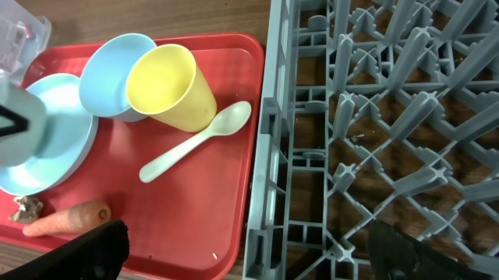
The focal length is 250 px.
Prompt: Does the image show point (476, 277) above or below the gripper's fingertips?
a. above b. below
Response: b.

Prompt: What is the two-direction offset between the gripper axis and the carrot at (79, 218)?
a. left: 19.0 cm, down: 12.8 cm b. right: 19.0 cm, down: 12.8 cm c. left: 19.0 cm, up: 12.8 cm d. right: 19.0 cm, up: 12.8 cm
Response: a.

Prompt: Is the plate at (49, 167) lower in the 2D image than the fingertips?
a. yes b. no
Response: b.

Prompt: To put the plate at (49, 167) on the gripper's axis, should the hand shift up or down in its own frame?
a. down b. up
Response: a.

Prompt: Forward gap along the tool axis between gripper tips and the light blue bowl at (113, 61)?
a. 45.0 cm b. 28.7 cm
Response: b.

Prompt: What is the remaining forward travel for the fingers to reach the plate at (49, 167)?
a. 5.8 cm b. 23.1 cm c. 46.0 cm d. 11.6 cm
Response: b.

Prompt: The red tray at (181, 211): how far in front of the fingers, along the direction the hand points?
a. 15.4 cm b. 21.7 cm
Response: a.

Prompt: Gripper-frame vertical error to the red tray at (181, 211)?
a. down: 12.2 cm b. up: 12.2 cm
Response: a.

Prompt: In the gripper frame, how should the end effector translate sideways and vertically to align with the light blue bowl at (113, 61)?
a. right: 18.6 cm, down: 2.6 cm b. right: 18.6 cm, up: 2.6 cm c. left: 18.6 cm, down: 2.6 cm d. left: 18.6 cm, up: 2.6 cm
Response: d.

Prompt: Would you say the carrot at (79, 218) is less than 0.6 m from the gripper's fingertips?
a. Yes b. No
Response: a.

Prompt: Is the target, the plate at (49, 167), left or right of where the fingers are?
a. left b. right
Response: a.

